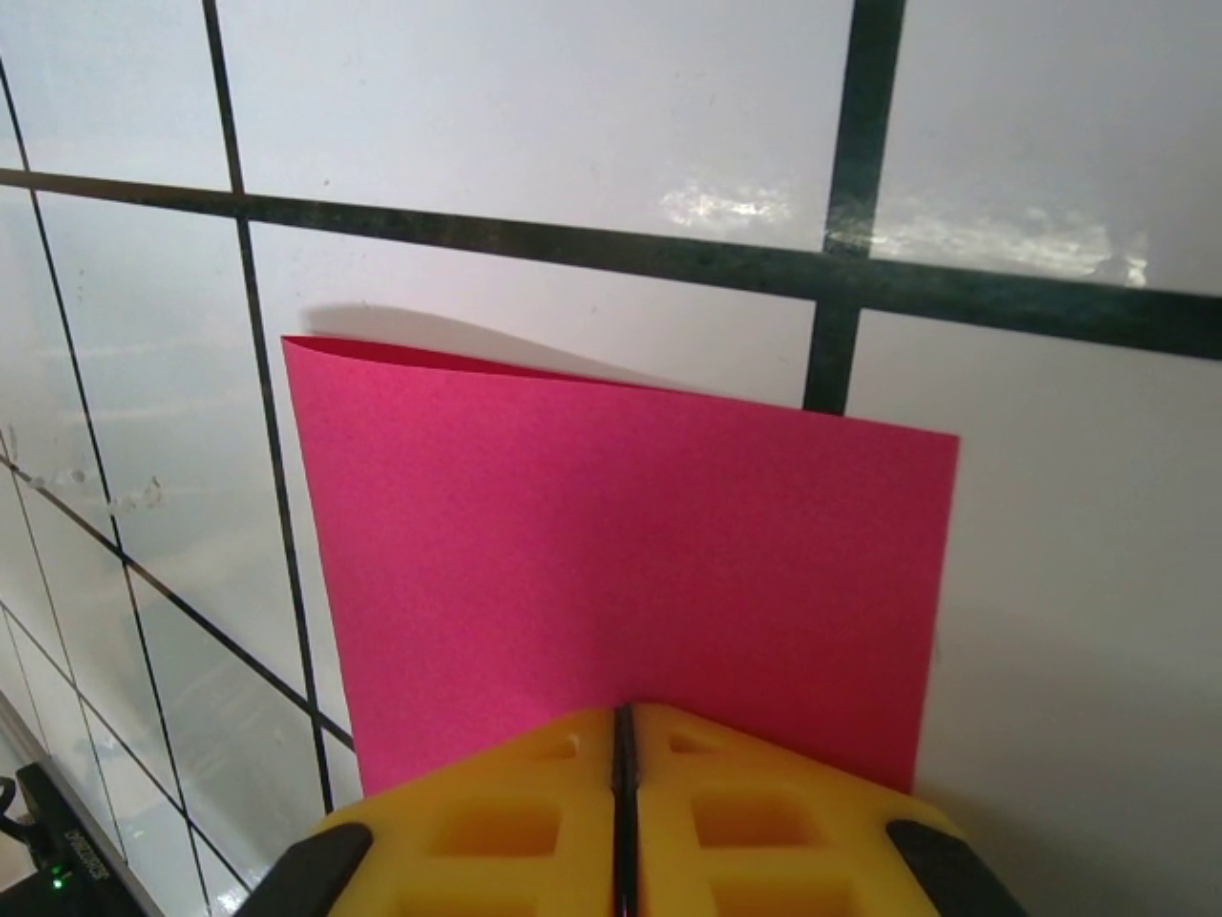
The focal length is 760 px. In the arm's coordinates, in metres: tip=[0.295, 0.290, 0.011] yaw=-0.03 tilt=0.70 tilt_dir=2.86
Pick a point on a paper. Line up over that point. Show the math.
Paper: at (611, 554)
Where the gripper would land: (634, 739)
Error right in the image ≈ -0.001 m
Error up in the image ≈ 0.026 m
Image right, in the arm's axes = (cos(yaw), sin(yaw)) = (cos(-0.03), sin(-0.03)) = (1.000, -0.030)
Image up, in the arm's axes = (-sin(yaw), cos(yaw)) = (0.030, 1.000)
Move = error right × image right + error up × image up = -0.001 × (1.000, -0.030) + 0.026 × (0.030, 1.000) = (0.000, 0.026) m
New position = tip + move = (0.295, 0.290) + (0.000, 0.026) = (0.295, 0.316) m
Distance to move = √(0.000² + 0.026²) = 0.026 m
Already lined up (within 0.02 m)? 0.026 ≥ 0.02, so no
